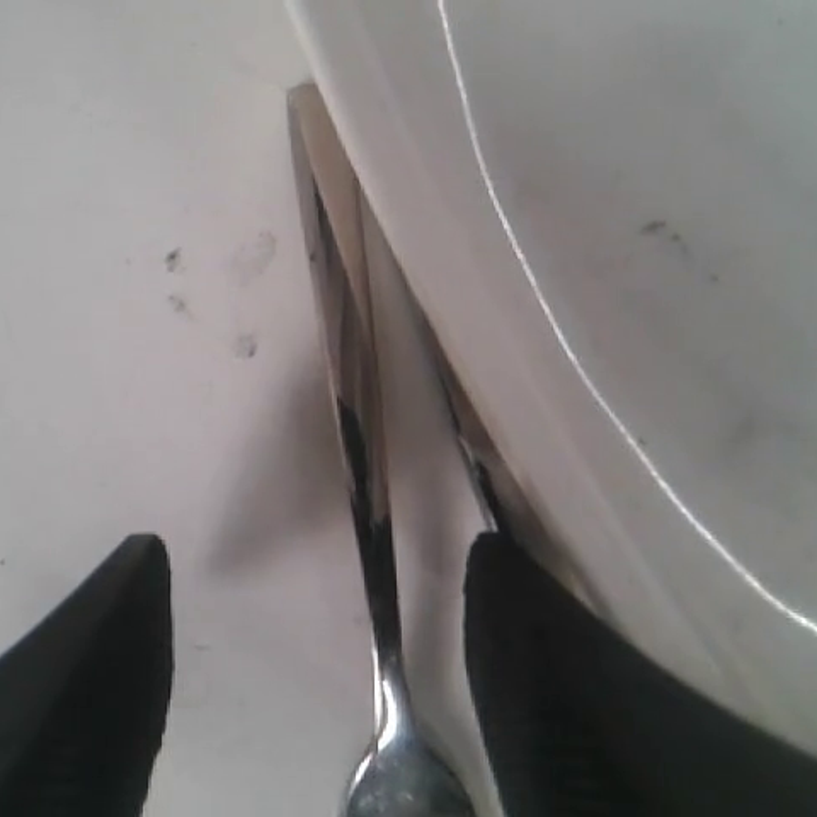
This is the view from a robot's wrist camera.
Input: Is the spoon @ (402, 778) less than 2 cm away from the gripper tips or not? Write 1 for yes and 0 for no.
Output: 0
